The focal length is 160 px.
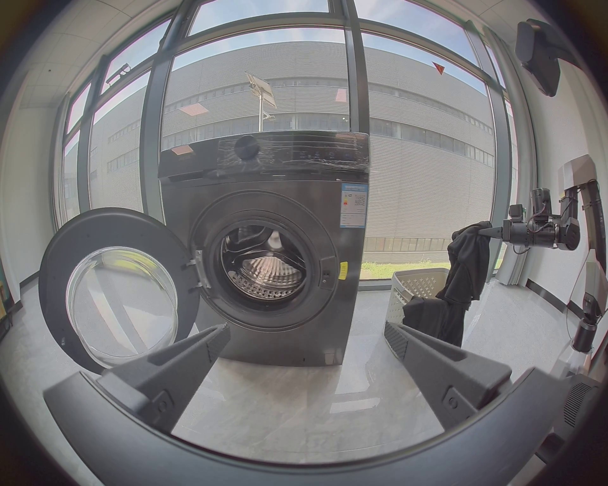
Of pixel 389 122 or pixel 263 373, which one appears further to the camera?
pixel 389 122

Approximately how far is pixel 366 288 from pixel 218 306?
0.991m

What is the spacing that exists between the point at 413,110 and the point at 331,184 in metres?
1.067

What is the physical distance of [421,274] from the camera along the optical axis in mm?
704

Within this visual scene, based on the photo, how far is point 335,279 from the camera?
45.3 centimetres

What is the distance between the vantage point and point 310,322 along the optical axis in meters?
0.498

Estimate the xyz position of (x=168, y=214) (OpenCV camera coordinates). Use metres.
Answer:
(-0.401, -0.084, 0.399)

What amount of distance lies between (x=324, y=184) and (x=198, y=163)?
0.326 metres

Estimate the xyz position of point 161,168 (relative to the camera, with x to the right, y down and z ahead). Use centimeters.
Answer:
(-41.0, -21.3, 35.4)

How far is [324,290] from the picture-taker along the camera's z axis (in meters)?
0.466

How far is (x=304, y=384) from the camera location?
0.514 metres

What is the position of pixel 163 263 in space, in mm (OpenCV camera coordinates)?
(-357, 54, 339)

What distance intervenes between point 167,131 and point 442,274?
2.047 meters

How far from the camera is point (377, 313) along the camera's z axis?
90.7 cm

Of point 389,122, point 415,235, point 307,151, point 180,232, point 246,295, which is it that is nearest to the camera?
point 307,151

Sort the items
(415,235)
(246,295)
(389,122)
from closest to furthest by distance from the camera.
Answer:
(246,295)
(389,122)
(415,235)

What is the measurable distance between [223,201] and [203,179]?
0.265 ft

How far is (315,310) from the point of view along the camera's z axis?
488 millimetres

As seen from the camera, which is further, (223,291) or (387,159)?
(387,159)

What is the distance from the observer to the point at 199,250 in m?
0.441

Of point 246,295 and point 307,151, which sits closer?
point 307,151

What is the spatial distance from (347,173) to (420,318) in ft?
1.719

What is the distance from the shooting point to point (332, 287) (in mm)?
461
